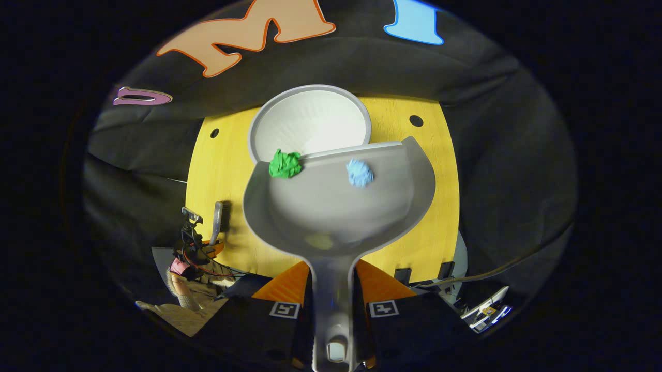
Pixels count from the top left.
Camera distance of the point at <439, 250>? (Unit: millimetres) 427 mm
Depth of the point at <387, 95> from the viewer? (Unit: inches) 19.9 in
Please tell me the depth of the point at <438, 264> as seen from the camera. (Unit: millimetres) 420 mm
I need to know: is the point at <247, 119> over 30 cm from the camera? Yes
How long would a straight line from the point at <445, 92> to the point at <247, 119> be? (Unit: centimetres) 75.1 cm
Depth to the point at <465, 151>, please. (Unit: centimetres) 60.0 cm
